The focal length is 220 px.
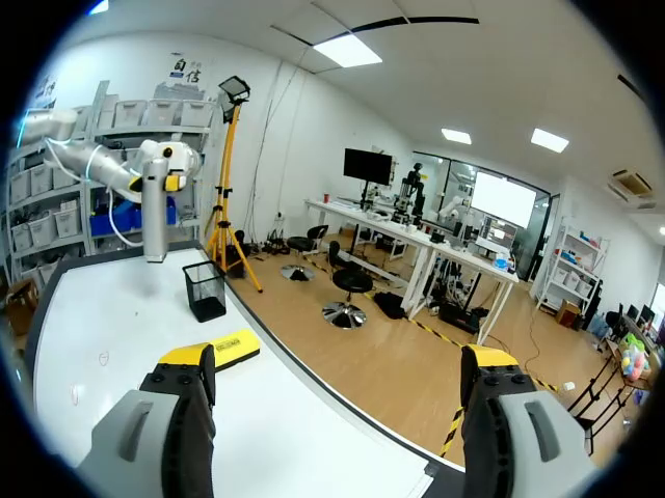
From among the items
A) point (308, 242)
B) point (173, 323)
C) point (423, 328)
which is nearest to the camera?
point (173, 323)

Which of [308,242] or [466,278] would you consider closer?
[308,242]

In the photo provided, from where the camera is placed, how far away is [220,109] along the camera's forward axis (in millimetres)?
1738

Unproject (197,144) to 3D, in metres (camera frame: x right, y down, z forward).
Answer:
(-1.293, -1.009, 1.533)

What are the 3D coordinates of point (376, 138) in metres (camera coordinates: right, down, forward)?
(0.801, -2.407, 4.070)

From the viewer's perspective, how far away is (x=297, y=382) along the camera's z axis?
0.31m

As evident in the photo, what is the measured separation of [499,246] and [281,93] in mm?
3071

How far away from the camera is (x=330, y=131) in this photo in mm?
3141

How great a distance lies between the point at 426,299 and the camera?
2.19 meters

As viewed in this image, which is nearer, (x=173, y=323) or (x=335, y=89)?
(x=173, y=323)

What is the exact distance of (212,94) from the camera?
5.000ft

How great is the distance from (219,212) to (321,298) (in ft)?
4.46

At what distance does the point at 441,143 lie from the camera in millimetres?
4591

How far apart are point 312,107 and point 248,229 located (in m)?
2.00

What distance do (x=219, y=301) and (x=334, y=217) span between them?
3786 millimetres

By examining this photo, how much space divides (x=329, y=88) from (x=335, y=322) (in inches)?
131.31

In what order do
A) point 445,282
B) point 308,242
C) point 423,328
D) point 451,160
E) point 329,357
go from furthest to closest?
point 451,160, point 445,282, point 308,242, point 423,328, point 329,357

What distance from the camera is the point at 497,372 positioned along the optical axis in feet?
0.19

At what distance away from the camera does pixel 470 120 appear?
273.9 cm

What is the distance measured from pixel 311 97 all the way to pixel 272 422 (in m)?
3.48

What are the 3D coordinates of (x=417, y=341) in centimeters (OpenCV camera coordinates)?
(65.5, 73.0, 163.3)

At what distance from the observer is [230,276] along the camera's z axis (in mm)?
2002
